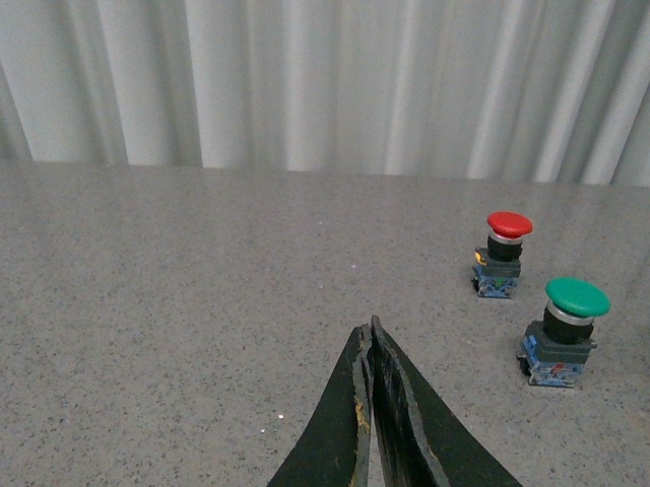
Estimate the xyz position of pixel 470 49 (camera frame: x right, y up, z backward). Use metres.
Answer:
(0.214, 0.295, -0.591)

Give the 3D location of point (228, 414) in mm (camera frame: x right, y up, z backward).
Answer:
(-63, -107, -262)

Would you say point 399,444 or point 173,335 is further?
point 173,335

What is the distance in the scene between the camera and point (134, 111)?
25.13 inches

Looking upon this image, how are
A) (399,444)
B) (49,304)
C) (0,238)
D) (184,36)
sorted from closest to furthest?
(399,444) < (49,304) < (0,238) < (184,36)

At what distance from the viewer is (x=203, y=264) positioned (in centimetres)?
42.1

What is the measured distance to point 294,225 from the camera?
0.505m

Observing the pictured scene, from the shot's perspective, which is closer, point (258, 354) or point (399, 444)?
point (399, 444)

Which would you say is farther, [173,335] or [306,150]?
[306,150]

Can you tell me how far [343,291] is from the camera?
38.5 centimetres

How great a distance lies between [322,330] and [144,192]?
0.396 m

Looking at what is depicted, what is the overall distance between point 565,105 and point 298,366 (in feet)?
1.902

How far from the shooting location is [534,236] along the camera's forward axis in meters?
0.494

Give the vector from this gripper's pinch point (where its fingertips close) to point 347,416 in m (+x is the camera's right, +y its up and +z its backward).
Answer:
(-0.005, -0.007, 0.033)

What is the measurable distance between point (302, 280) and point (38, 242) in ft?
1.009

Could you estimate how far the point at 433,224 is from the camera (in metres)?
0.518

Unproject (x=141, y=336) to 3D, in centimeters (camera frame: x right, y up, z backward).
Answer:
(-14.7, -7.0, -32.4)

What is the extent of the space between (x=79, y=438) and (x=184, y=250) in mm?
232

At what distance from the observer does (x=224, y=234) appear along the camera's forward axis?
47.9 centimetres

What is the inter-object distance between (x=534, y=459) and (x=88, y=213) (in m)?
0.546

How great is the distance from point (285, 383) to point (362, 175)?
0.464 metres

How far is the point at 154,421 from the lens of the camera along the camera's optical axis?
256 mm

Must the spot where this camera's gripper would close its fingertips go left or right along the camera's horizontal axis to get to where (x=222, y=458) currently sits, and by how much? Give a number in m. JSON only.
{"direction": "left", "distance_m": 0.068}

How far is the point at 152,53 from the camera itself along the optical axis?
617 mm

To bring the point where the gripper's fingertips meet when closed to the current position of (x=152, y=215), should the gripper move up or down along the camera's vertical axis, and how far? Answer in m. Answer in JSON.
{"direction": "up", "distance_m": 0.065}

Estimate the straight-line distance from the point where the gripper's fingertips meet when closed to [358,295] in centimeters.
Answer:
27.9

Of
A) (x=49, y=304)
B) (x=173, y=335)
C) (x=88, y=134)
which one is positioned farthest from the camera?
(x=88, y=134)
